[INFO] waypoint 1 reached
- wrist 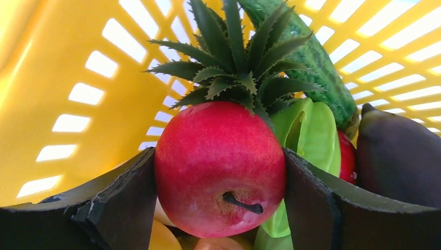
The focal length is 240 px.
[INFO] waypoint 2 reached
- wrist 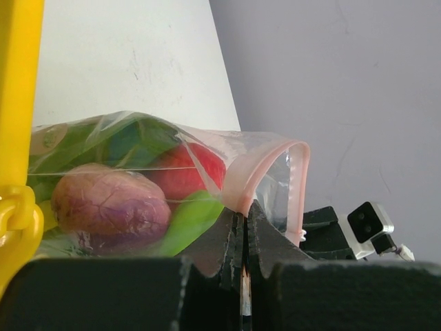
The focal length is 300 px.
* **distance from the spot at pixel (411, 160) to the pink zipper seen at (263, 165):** 23.7 inches.
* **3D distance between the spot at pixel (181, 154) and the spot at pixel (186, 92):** 18.4 inches.
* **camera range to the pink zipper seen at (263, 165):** 5.5 inches.
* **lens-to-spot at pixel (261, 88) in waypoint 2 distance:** 29.0 inches.
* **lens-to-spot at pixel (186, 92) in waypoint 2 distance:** 25.0 inches.
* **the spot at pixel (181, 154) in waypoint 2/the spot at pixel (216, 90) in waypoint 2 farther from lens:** The spot at pixel (216, 90) in waypoint 2.
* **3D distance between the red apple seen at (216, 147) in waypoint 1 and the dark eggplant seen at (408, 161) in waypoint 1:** 5.1 inches.
